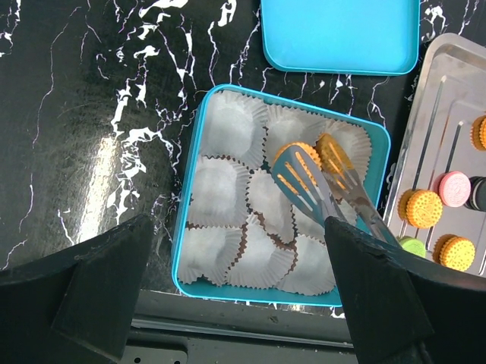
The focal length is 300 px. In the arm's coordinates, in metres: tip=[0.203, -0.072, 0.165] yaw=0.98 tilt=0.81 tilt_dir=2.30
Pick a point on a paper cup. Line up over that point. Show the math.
Paper cup: pixel (233, 133)
Where the gripper would land: (206, 192)
Offset right in the picture ≈ 0.029 m
Offset up in the picture ≈ 0.057 m
Picture right, in the arm's axes = (cos(yaw), sin(yaw)) = (cos(0.98), sin(0.98)) = (0.557, 0.830)
Picture up, in the arm's axes = (-sin(yaw), cos(yaw)) = (-0.830, 0.557)
Move = offset right × picture right + offset up × picture up = 0.029 × (0.557, 0.830) + 0.057 × (-0.830, 0.557) = (-0.031, 0.056) m
Target = tip + move = (0.203, -0.072) + (-0.031, 0.056) = (0.172, -0.016) m
Distance to move = √((-0.031)² + 0.056²) = 0.064 m
Already lined up (within 0.02 m)? 0.064 ≥ 0.02, so no
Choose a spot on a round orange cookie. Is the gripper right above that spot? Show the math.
Round orange cookie: pixel (424, 205)
Where the gripper would land: (206, 192)
Offset right in the picture ≈ 0.266 m
Offset up in the picture ≈ -0.021 m
Picture right, in the arm's axes = (cos(yaw), sin(yaw)) = (cos(0.98), sin(0.98)) = (0.557, 0.830)
Picture up, in the arm's axes = (-sin(yaw), cos(yaw)) = (-0.830, 0.557)
Move = offset right × picture right + offset up × picture up = 0.266 × (0.557, 0.830) + (-0.021) × (-0.830, 0.557) = (0.166, 0.209) m
Target = tip + move = (0.203, -0.072) + (0.166, 0.209) = (0.369, 0.137) m
Distance to move = √(0.166² + 0.209²) = 0.267 m
Lined up (within 0.02 m)? 0.267 ≥ 0.02, so no
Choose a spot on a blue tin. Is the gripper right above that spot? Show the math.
Blue tin: pixel (351, 37)
Where the gripper would land: (206, 192)
Offset right in the picture ≈ 0.163 m
Offset up in the picture ≈ 0.167 m
Picture right, in the arm's axes = (cos(yaw), sin(yaw)) = (cos(0.98), sin(0.98)) = (0.557, 0.830)
Picture up, in the arm's axes = (-sin(yaw), cos(yaw)) = (-0.830, 0.557)
Move = offset right × picture right + offset up × picture up = 0.163 × (0.557, 0.830) + 0.167 × (-0.830, 0.557) = (-0.048, 0.228) m
Target = tip + move = (0.203, -0.072) + (-0.048, 0.228) = (0.155, 0.156) m
Distance to move = √((-0.048)² + 0.228²) = 0.233 m
Lined up (within 0.02 m)? 0.233 ≥ 0.02, so no
